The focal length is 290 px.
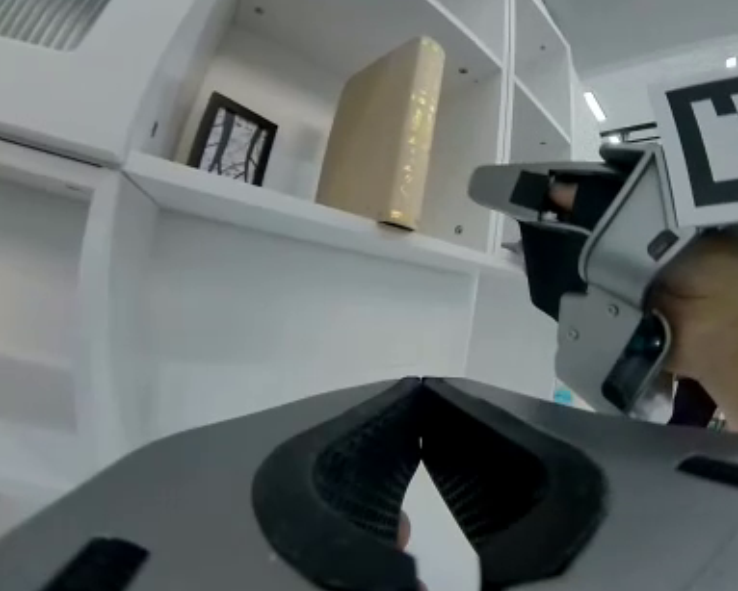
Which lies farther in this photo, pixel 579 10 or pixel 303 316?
pixel 579 10

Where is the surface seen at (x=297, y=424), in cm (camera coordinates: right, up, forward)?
(-2.1, -3.7, 8.3)

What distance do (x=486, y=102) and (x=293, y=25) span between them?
1.099ft

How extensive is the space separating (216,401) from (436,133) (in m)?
0.579

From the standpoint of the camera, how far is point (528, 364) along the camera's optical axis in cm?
59.5

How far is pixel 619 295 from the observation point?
0.091 meters

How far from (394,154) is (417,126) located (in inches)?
1.58

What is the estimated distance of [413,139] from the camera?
0.255 meters

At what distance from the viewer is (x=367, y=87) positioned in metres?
0.306

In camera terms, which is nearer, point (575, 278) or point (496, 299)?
point (575, 278)

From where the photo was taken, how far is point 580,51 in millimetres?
2647

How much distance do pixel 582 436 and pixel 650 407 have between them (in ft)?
0.303

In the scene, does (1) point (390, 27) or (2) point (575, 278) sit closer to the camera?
(2) point (575, 278)

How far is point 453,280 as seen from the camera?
2.197ft

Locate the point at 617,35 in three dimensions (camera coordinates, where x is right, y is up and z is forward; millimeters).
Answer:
(3525, 3649, 2167)

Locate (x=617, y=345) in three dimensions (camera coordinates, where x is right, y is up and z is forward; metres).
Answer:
(0.102, -0.026, 0.097)

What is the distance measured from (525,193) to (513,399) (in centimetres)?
9.6

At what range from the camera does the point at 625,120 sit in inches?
104.71

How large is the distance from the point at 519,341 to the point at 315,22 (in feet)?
2.427

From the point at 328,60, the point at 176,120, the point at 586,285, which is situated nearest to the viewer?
the point at 586,285

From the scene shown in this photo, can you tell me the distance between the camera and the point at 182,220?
0.379 meters

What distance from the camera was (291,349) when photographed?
0.491 meters

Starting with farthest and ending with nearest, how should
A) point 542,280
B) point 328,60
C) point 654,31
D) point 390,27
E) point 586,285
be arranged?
point 654,31, point 328,60, point 390,27, point 542,280, point 586,285
